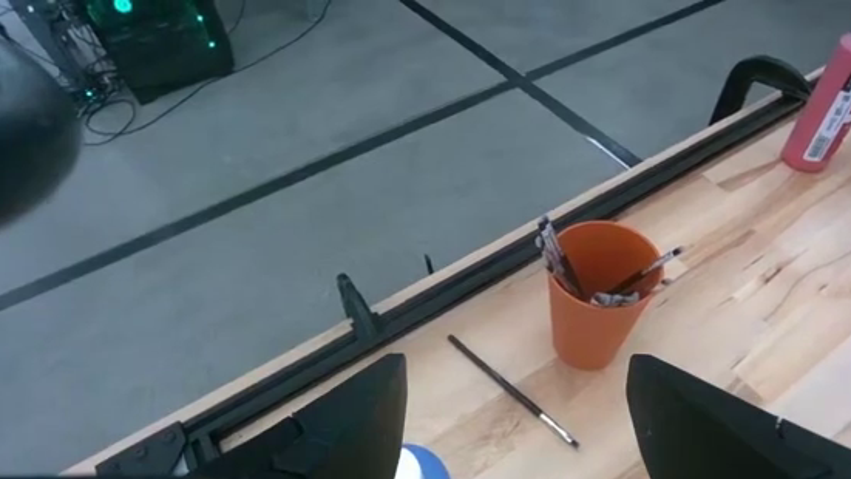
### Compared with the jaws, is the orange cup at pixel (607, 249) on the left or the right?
Right

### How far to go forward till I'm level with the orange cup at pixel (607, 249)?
Approx. 27.4 cm

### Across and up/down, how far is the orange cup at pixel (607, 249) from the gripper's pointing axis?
8.6 cm to the right and 5.2 cm down

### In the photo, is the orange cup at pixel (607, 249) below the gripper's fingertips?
No

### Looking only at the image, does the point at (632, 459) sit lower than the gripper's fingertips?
Yes

